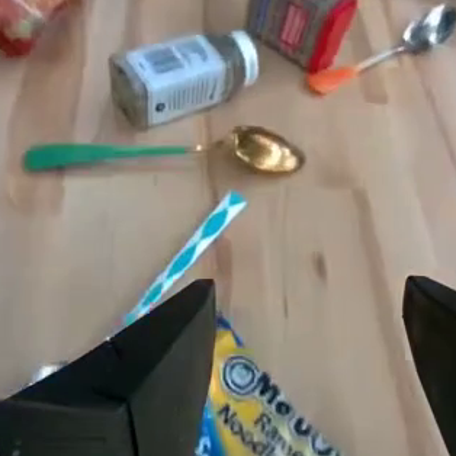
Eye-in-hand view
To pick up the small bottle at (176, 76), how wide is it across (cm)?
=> About 5.2 cm across.
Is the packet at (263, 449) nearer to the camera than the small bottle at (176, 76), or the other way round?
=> The packet is nearer the lens.
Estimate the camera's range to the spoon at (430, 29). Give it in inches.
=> Somewhere near 18.5 in.
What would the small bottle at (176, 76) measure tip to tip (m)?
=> 0.113 m.
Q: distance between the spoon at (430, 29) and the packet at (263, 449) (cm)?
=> Just about 42.0 cm.
